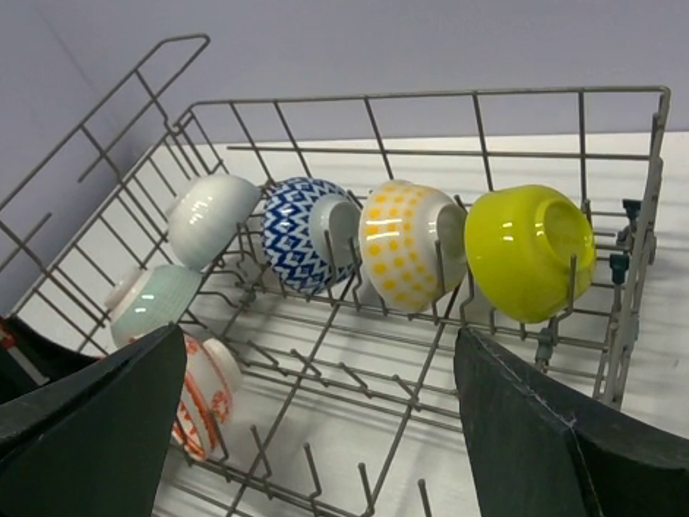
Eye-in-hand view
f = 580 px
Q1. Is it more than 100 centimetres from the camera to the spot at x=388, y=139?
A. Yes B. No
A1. B

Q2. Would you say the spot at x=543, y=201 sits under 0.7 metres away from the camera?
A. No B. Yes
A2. B

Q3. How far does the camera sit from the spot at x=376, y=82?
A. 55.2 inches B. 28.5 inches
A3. B

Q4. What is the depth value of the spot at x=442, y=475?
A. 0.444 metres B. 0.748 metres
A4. A

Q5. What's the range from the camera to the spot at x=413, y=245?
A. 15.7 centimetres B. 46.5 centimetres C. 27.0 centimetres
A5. B

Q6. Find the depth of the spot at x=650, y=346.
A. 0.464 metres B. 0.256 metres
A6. A

